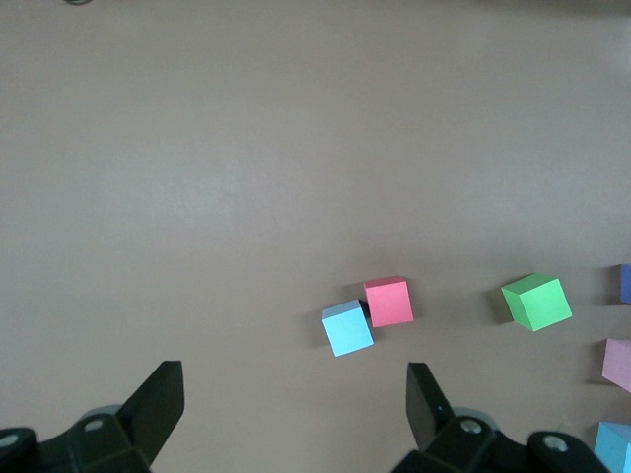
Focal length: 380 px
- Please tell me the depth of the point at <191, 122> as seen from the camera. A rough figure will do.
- about 612 millimeters
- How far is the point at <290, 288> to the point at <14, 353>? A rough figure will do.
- about 481 millimeters
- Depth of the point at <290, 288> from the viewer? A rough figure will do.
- about 622 millimeters
